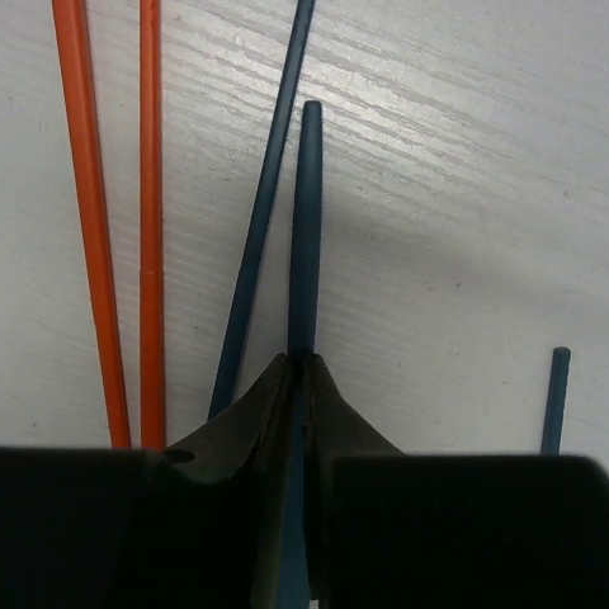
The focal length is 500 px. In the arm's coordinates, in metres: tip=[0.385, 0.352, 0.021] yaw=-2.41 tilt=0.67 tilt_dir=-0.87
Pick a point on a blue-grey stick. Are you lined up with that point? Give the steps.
Blue-grey stick: pixel (273, 157)
Spot straight below the gripper: (299, 362)
Error right in the picture ≈ -0.008 m
Error up in the picture ≈ 0.060 m
Picture right, in the arm's axes = (cos(yaw), sin(yaw)) = (cos(-2.41), sin(-2.41)) = (-0.744, -0.668)
Picture up, in the arm's axes = (-sin(yaw), cos(yaw)) = (0.668, -0.744)
Move = error right · picture right + error up · picture up = -0.008 · (-0.744, -0.668) + 0.060 · (0.668, -0.744) = (0.046, -0.039) m
New position = tip + move = (0.385, 0.352) + (0.046, -0.039) = (0.431, 0.313) m
Length of the move = √(0.046² + (-0.039)²) = 0.060 m
Lined up (within 0.02 m)? 0.060 ≥ 0.02, so no
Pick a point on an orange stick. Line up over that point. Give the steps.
Orange stick: pixel (79, 60)
Spot straight below the gripper: (299, 362)
Error right in the picture ≈ -0.056 m
Error up in the picture ≈ 0.084 m
Picture right, in the arm's axes = (cos(yaw), sin(yaw)) = (cos(-2.41), sin(-2.41)) = (-0.744, -0.668)
Picture up, in the arm's axes = (-sin(yaw), cos(yaw)) = (0.668, -0.744)
Move = error right · picture right + error up · picture up = -0.056 · (-0.744, -0.668) + 0.084 · (0.668, -0.744) = (0.098, -0.025) m
New position = tip + move = (0.385, 0.352) + (0.098, -0.025) = (0.483, 0.327) m
Length of the move = √(0.098² + (-0.025)²) = 0.101 m
Lined up to begin with (within 0.02 m)? 0.101 ≥ 0.02, so no
